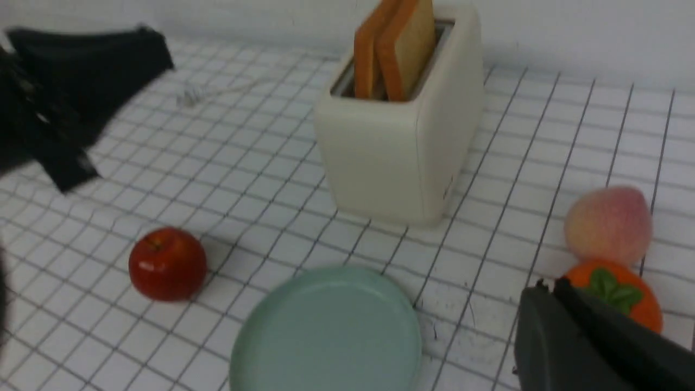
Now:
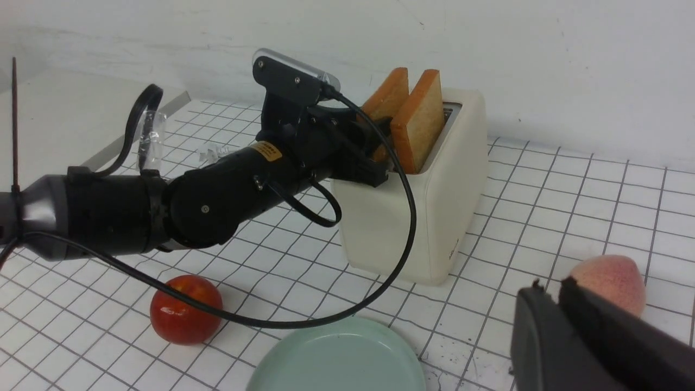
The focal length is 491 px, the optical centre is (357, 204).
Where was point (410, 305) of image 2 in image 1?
[403, 251]
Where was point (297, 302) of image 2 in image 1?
[284, 253]
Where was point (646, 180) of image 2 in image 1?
[652, 105]
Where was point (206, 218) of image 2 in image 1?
moved
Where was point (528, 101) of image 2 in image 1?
[525, 24]
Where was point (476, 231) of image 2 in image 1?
[471, 169]
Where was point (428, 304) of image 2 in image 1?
[421, 249]
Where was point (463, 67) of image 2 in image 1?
out of view
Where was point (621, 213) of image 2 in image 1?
[625, 142]
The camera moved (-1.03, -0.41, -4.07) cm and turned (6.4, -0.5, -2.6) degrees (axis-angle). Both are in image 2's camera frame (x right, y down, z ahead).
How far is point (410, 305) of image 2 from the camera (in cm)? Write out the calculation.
Same point in image 1: (403, 251)
Lens distortion: small
Corrected for the turn = (403, 251) rotated by (-6.4, 0.5, 2.6) degrees = (405, 309)
Shift in x = 405 - 410 = -5 px, too small to triangulate
Estimated depth ≈ 58.2 cm
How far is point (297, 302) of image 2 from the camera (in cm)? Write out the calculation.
Same point in image 1: (284, 253)
Lens distortion: small
Corrected for the turn = (284, 253) rotated by (-6.4, 0.5, 2.6) degrees = (284, 306)
Shift in x = 284 - 297 = -13 px
Pixels from centre = 284 - 357 = -73 px
Depth = (focal length × move right - pixels from centre × move ahead) / shift = (491 × (-1.03) - (-73) × (-4.07)) / (-13) = (-505.73 - 297.11) / (-13) = -802.84 / (-13) = 61.8 cm
